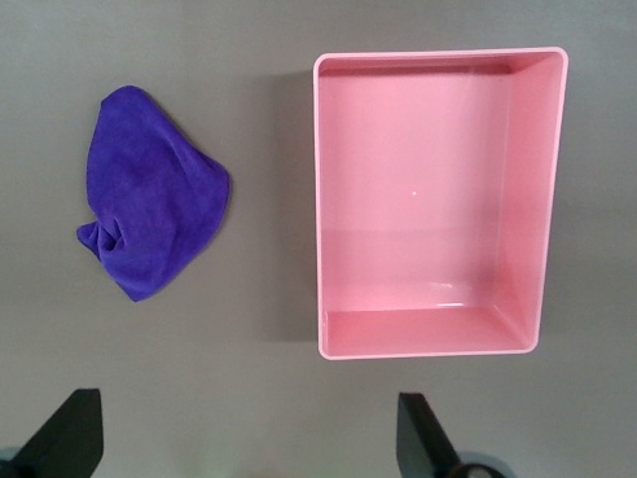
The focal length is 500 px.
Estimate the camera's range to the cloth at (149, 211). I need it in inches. 22 inches
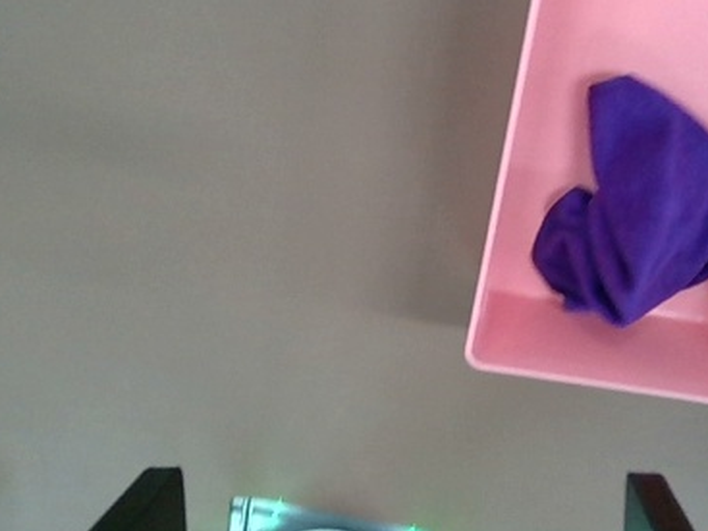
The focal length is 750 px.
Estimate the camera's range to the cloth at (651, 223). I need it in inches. 20 inches
